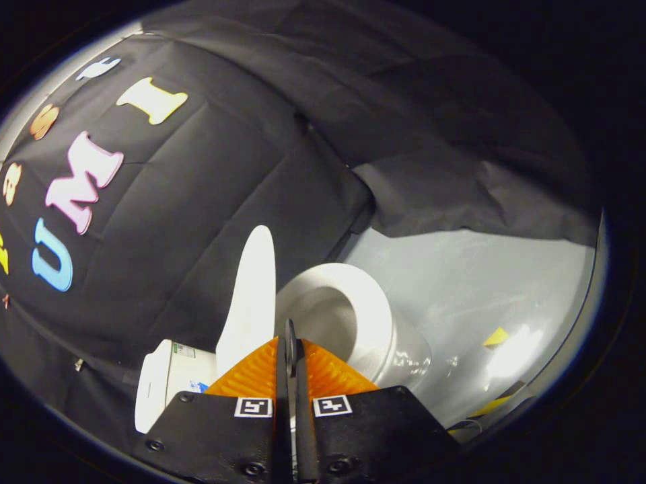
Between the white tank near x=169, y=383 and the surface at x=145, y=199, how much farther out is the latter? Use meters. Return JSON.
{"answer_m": 0.240}
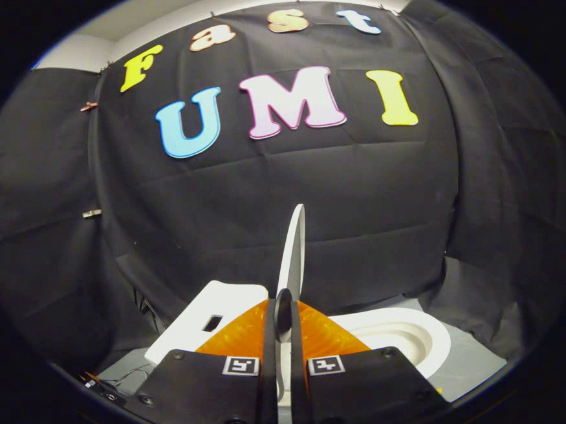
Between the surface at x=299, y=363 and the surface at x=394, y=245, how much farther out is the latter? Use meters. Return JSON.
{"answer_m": 0.713}
